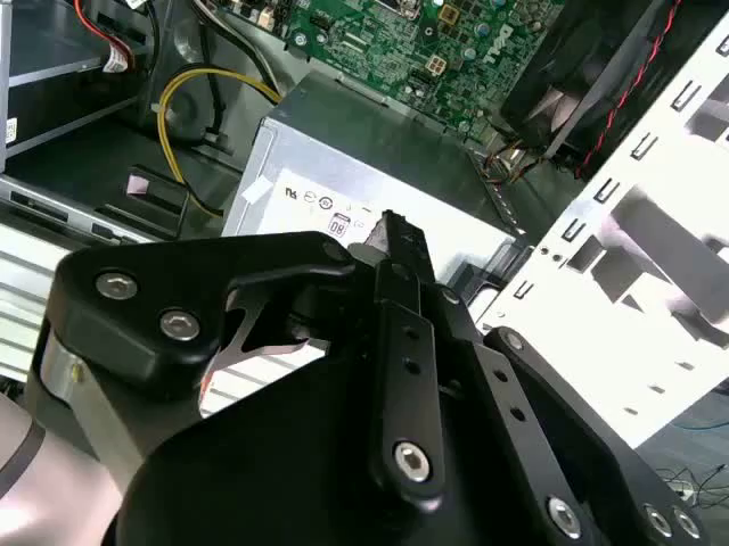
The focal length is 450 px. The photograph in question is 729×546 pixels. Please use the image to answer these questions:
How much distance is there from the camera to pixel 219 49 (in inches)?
12.78

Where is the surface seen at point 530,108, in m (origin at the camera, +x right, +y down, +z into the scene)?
(0.094, -0.090, 0.252)

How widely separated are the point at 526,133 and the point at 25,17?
0.297m

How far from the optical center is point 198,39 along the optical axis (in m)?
0.322

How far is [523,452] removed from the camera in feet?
0.247

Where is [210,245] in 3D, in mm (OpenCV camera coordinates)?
(-33, -5, 98)

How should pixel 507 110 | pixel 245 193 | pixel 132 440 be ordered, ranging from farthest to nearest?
pixel 507 110 > pixel 245 193 > pixel 132 440

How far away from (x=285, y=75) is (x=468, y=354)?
0.295 metres

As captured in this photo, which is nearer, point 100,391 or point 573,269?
point 100,391

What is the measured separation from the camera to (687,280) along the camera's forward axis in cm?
29.8

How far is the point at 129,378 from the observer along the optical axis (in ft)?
0.237

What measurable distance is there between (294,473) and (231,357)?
0.047 m

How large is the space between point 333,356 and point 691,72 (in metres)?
0.178

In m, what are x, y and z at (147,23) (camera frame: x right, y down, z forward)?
(-0.151, -0.173, 0.313)

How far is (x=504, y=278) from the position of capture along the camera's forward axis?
9.20 inches

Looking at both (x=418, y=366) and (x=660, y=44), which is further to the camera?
(x=660, y=44)

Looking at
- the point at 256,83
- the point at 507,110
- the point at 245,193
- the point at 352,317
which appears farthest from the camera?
the point at 256,83

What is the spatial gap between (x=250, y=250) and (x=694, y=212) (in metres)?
0.406

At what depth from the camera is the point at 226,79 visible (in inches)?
13.23

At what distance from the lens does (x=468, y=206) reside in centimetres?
23.1

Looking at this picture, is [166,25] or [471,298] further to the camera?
[166,25]

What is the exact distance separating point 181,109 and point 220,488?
35.2cm

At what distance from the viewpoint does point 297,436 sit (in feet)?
0.228
